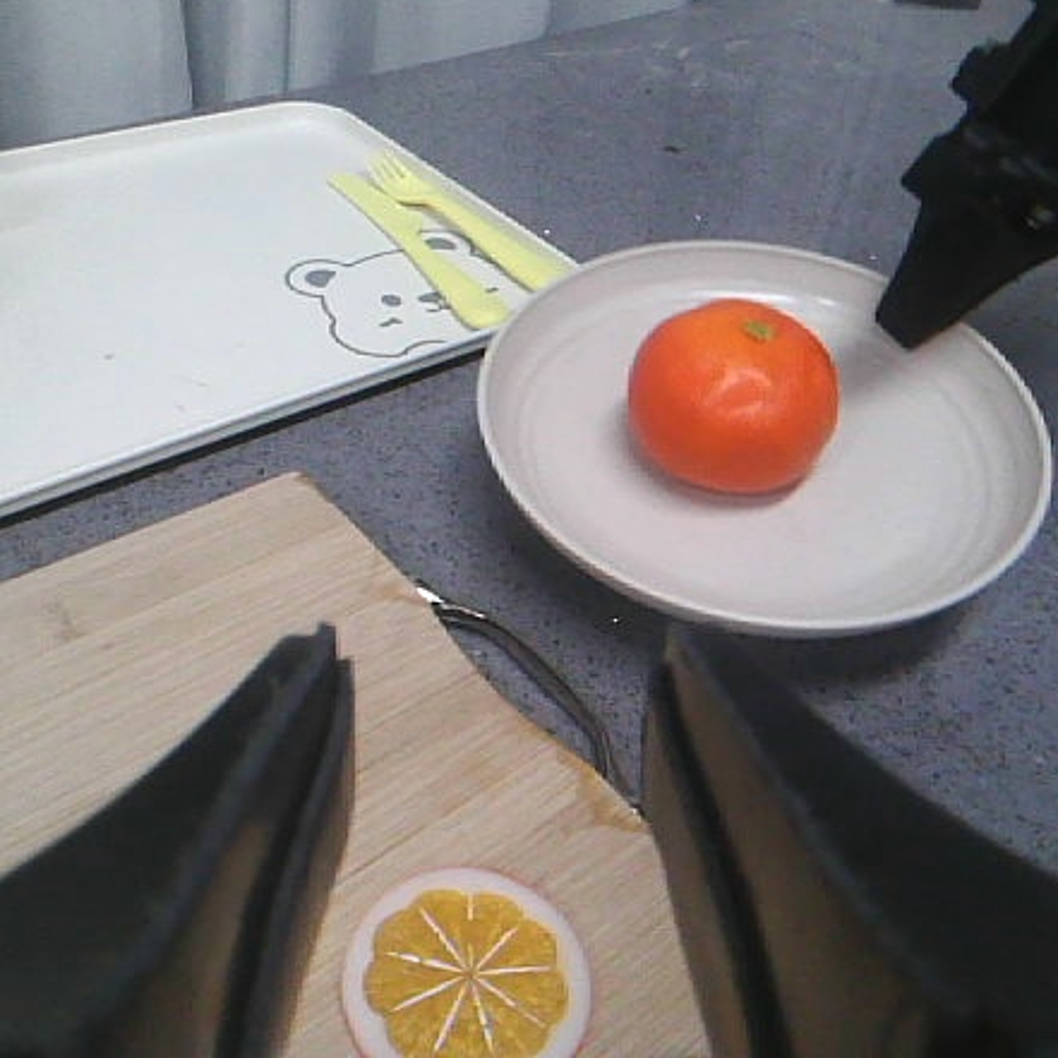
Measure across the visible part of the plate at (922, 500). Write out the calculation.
Real size ~ 19.2 cm
Edges: (485, 439), (1047, 439)
Apparent size = 1047 - 485 = 562 px
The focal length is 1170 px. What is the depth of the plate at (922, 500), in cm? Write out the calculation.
Distance = focal length * real size / apparent size = 1170 * 19.2 / 562 = 40.0 cm
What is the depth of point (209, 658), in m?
0.351
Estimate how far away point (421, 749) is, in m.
0.331
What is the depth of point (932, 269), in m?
0.436
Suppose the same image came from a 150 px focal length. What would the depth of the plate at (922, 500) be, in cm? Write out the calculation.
Distance = focal length * real size / apparent size = 150 * 19.2 / 562 = 5.1 cm
